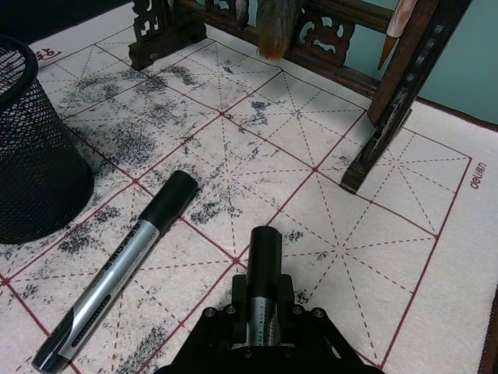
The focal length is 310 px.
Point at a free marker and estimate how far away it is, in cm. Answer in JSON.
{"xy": [125, 273], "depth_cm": 18.1}
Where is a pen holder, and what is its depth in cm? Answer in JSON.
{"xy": [31, 156], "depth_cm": 16.8}
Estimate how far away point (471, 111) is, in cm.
29.7
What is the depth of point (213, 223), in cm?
21.5
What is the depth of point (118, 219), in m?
0.213
